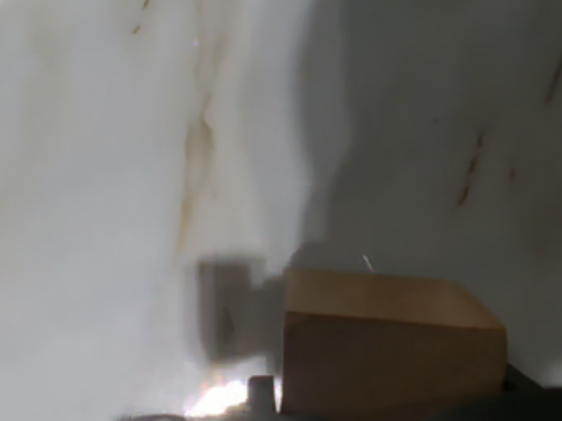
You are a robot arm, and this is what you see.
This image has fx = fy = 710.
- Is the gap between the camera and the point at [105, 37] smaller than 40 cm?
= Yes.
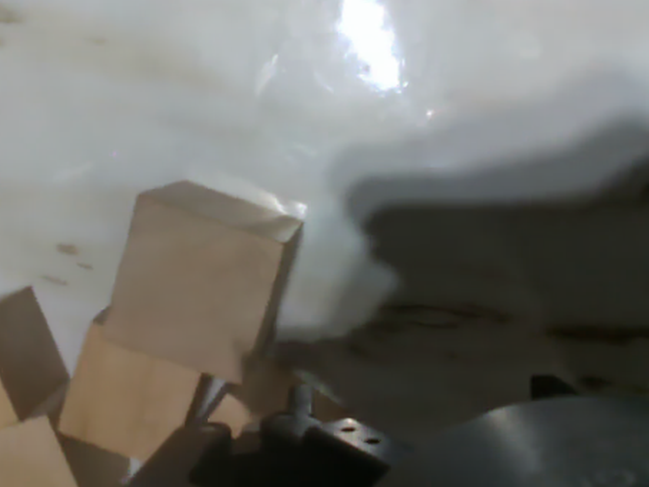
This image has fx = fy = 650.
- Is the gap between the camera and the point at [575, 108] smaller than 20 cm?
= No.
